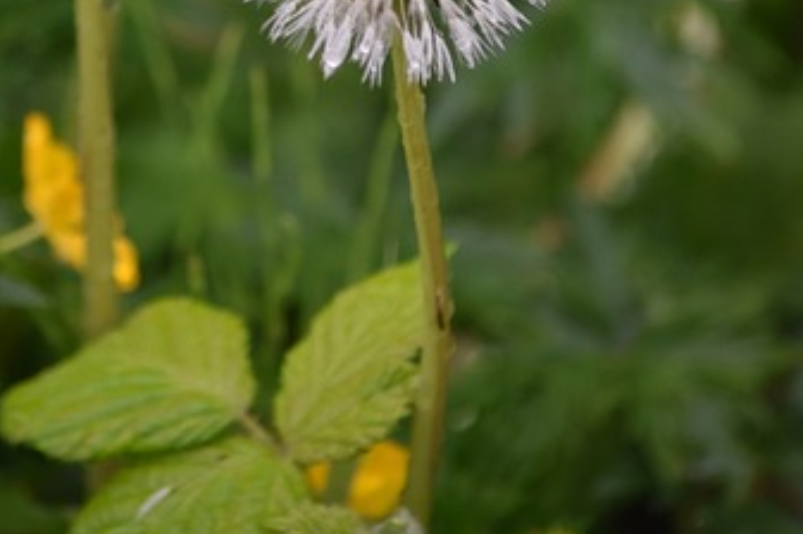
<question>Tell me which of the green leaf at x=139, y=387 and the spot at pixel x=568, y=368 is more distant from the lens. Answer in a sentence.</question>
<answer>The spot at pixel x=568, y=368 is farther.</answer>
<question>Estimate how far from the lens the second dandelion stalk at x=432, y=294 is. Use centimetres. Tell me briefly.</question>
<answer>Close to 38 centimeters.</answer>
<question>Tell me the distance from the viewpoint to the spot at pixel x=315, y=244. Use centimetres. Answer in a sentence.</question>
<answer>I'd estimate 53 centimeters.</answer>
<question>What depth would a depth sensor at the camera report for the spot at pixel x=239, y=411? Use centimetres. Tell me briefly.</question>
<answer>Roughly 40 centimeters.</answer>
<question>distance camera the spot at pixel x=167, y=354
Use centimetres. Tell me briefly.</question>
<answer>About 41 centimeters.</answer>
